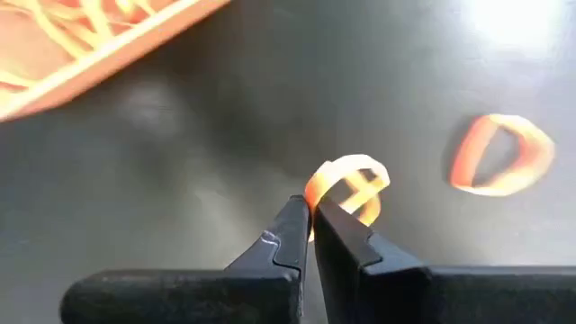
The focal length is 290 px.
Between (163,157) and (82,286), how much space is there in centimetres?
14.2

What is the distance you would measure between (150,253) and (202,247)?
0.101 feet

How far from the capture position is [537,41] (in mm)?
210

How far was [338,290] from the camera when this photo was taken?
2.83 inches

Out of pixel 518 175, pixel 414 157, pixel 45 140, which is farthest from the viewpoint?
pixel 518 175

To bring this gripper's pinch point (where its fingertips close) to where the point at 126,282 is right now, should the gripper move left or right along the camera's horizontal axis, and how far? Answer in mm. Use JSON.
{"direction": "left", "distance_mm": 30}

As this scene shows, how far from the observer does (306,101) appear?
18.0cm

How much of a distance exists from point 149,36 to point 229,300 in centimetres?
13.2

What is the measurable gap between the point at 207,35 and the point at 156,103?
0.047 m

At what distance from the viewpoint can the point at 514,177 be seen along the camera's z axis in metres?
0.229

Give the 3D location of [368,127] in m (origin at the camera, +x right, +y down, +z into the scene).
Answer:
(0.054, -0.023, 0.193)

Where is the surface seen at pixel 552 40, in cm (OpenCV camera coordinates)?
(19.4, -8.9, 21.2)

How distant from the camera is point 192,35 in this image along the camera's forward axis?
0.518ft

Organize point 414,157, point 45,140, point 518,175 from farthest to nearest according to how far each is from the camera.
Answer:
1. point 518,175
2. point 414,157
3. point 45,140

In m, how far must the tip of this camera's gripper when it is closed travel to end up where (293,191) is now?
0.080

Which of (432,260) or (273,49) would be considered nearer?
(273,49)

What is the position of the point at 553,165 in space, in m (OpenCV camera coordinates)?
(0.218, 0.003, 0.236)

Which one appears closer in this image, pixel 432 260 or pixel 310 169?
pixel 310 169

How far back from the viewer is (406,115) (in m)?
0.198

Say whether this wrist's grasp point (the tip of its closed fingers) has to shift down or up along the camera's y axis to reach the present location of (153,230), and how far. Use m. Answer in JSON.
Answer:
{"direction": "down", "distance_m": 0.023}

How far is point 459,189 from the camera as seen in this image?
0.721 ft

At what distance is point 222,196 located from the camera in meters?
0.179

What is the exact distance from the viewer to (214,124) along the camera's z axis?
0.169 m

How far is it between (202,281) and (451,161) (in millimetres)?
222

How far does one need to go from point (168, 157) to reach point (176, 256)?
0.205 ft

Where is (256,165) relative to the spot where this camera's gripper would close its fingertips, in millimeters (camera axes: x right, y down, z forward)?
(-30, -16, 71)
